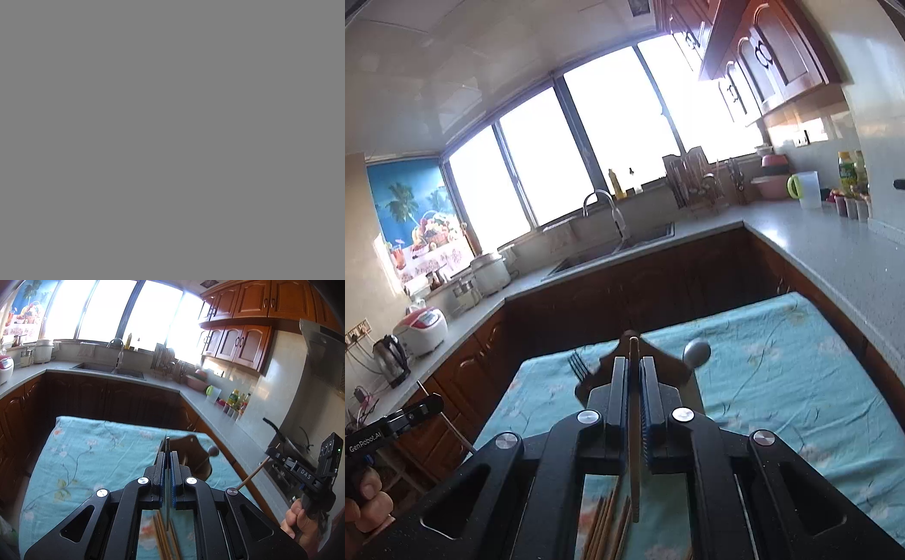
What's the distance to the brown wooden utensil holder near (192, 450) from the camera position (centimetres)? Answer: 34.8
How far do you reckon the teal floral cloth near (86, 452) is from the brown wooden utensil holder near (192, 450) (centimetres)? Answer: 34.2
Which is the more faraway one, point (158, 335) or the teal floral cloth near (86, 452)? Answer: point (158, 335)
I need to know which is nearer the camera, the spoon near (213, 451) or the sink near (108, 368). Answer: spoon
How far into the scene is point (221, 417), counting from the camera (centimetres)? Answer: 98.0
